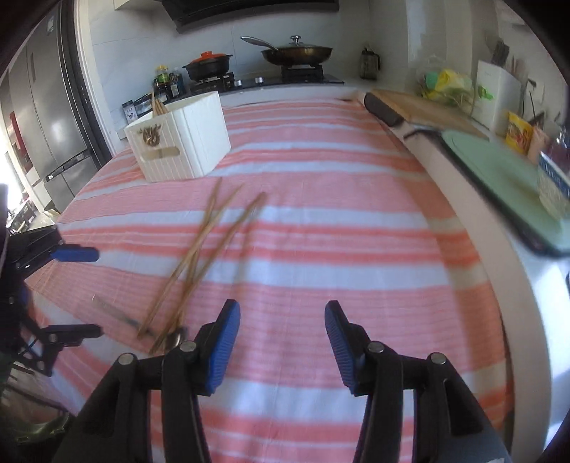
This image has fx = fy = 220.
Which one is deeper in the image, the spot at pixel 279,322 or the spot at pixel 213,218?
The spot at pixel 213,218
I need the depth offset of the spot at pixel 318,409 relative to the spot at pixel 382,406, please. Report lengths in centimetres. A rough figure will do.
7 centimeters
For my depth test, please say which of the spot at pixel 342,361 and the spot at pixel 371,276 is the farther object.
The spot at pixel 371,276
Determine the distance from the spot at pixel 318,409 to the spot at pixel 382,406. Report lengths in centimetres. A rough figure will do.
10 centimeters
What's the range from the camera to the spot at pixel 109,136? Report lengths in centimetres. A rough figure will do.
65 centimeters
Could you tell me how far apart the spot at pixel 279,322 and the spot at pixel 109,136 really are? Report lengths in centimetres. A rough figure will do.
105 centimeters
